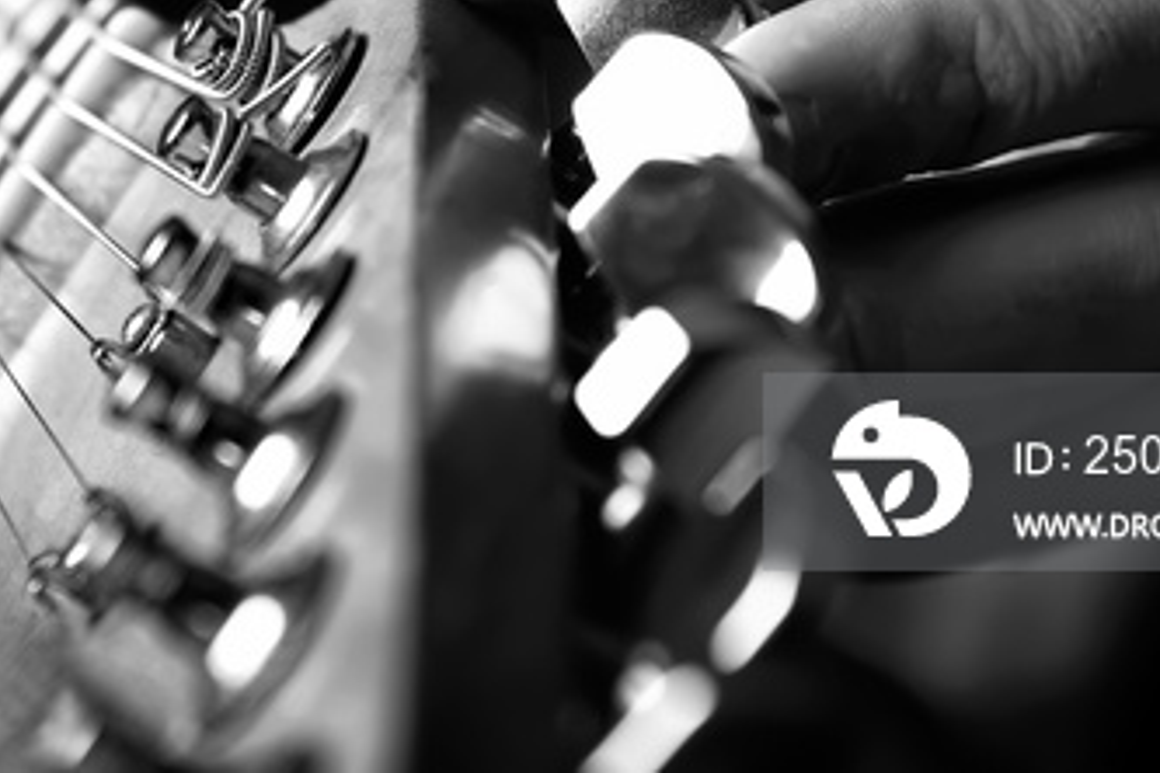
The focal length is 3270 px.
Measured from the camera, the tuning peg near x=186, y=600 is 215 mm away.
